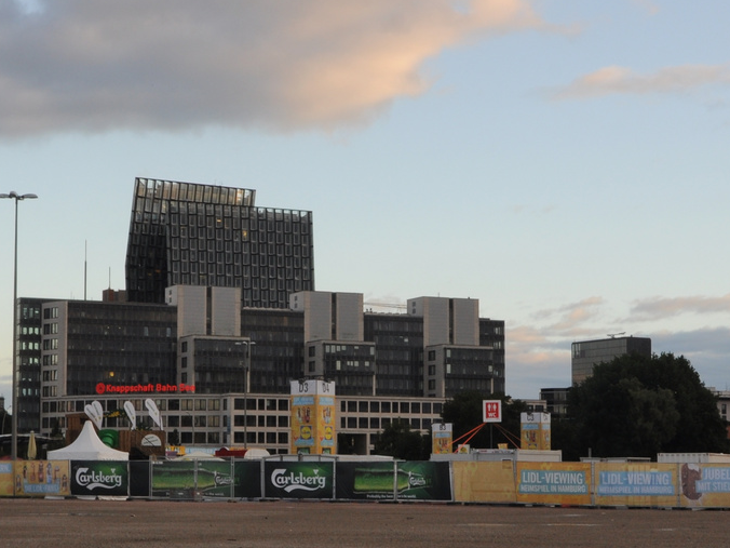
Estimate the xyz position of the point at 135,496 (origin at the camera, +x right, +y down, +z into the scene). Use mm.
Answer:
(-10420, 10121, 58367)

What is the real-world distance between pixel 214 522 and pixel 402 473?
18.9 m

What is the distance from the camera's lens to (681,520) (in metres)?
40.1

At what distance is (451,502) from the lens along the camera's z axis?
5421 centimetres

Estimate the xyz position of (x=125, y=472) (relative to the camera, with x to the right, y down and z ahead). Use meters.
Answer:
(-10.91, 9.09, 58.67)

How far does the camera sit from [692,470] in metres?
48.9

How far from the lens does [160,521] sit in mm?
37791

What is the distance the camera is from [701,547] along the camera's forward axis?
90.0ft

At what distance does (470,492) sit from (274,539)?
2536 centimetres

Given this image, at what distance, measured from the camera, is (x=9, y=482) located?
197 feet

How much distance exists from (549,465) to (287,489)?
12144mm

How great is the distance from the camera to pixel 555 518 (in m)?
41.6

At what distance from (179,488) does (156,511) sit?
42.9 feet

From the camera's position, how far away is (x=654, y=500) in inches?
1947

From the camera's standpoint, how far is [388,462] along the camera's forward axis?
57.0m

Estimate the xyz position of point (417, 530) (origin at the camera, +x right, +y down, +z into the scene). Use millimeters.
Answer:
(1357, 6709, 33994)

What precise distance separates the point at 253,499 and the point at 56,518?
65.8 feet
